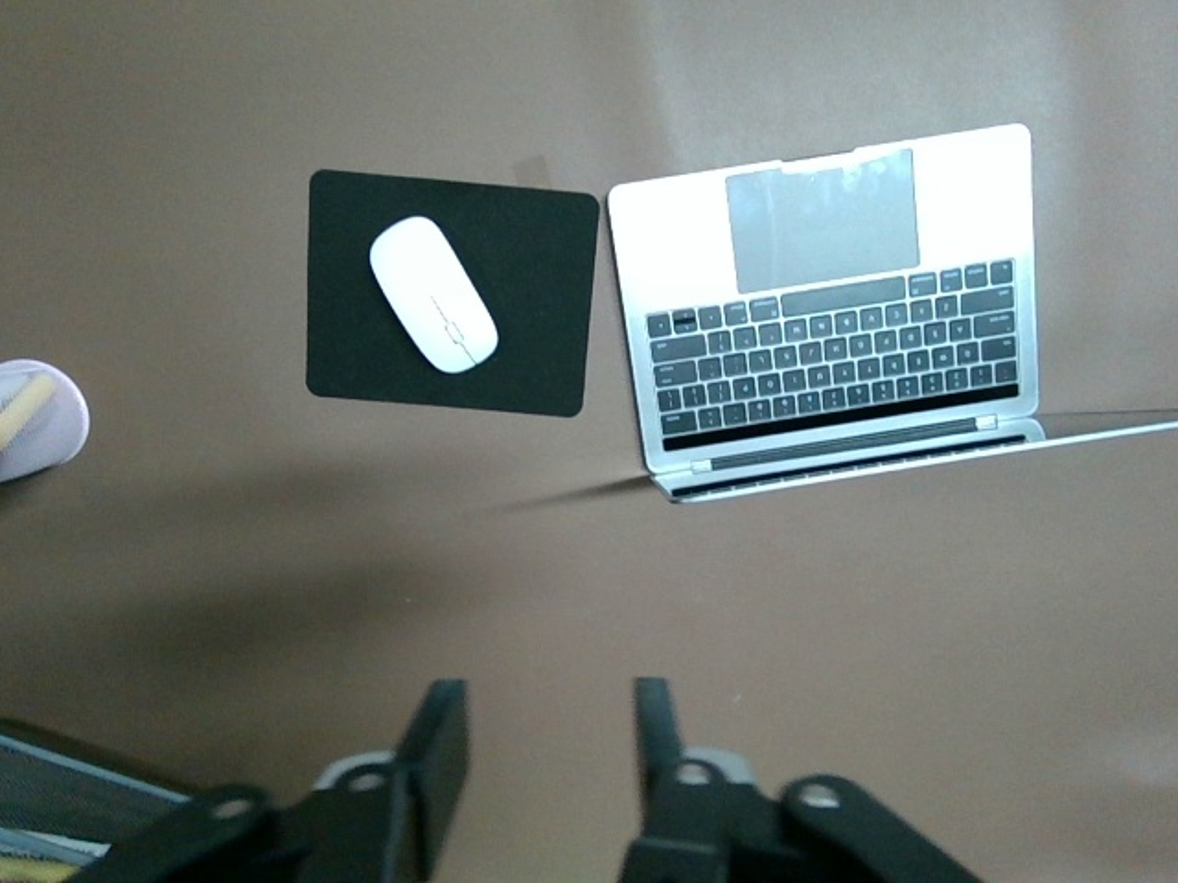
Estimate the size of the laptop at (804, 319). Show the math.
True size ~ 30.1 cm
Opposite edges: (629, 347), (1032, 285)
Apparent size = sqrt((1032 - 629)**2 + (347 - 285)**2) = 408 px
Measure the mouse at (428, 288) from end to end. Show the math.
True size ~ 11.1 cm
Opposite edges: (392, 226), (473, 367)
Apparent size = sqrt((473 - 392)**2 + (367 - 226)**2) = 163 px
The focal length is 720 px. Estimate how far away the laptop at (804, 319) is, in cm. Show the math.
Distance = focal length * true size / apparent size = 720 * 30.1 / 408 = 53.1 cm
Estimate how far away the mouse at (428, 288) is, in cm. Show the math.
Distance = focal length * true size / apparent size = 720 * 11.1 / 163 = 49.0 cm
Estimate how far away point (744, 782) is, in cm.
13.5
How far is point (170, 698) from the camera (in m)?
0.575
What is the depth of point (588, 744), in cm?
59.1
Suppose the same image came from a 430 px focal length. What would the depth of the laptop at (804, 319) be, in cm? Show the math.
Distance = focal length * true size / apparent size = 430 * 30.1 / 408 = 31.7 cm
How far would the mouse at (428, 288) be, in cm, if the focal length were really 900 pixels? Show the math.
Distance = focal length * true size / apparent size = 900 * 11.1 / 163 = 61.3 cm
